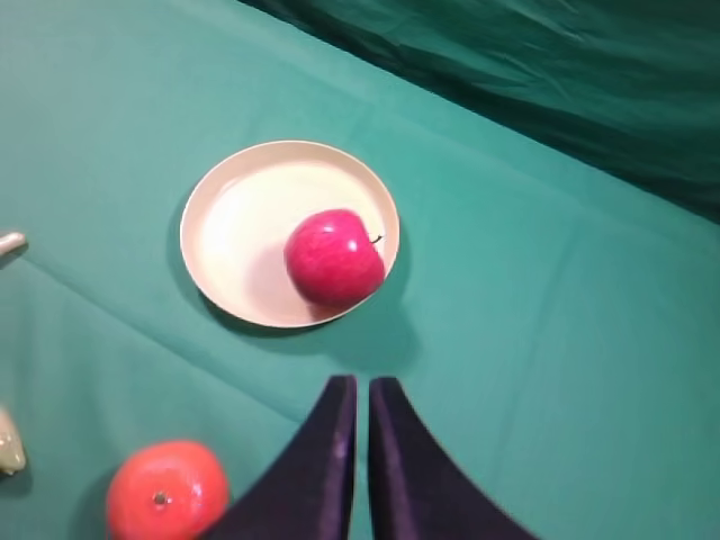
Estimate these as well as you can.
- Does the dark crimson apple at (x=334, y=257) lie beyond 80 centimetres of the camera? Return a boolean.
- false
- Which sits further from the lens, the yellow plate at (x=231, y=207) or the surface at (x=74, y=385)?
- Of the surface at (x=74, y=385) and the yellow plate at (x=231, y=207), the camera is farther from the yellow plate at (x=231, y=207).
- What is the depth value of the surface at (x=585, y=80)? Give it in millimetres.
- The surface at (x=585, y=80) appears at a camera distance of 521 millimetres.
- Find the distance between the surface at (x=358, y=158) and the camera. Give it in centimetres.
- The surface at (x=358, y=158) sits 53.5 centimetres from the camera.
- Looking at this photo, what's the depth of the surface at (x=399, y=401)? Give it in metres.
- From the viewpoint of this photo, the surface at (x=399, y=401) is 0.104 metres away.
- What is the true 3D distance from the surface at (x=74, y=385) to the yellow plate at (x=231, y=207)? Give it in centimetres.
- In the real scene, the surface at (x=74, y=385) and the yellow plate at (x=231, y=207) are separated by 18.8 centimetres, point to point.
